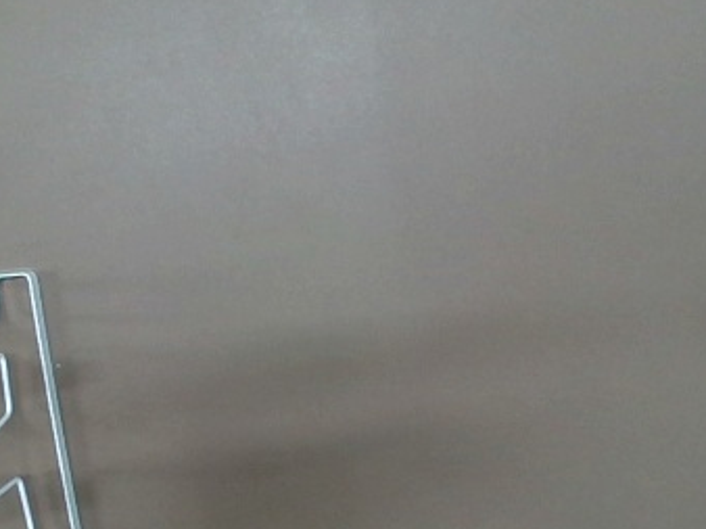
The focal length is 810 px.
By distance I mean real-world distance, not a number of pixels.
The distance from point (40, 208) to point (328, 431) is 24.5 cm.
The distance between the lens and point (40, 208) is 52.2 cm.
The straight-line distance between point (224, 469) and point (280, 300) is 12.4 cm.
The distance of point (636, 362) from point (681, 364) is about 3.2 cm.
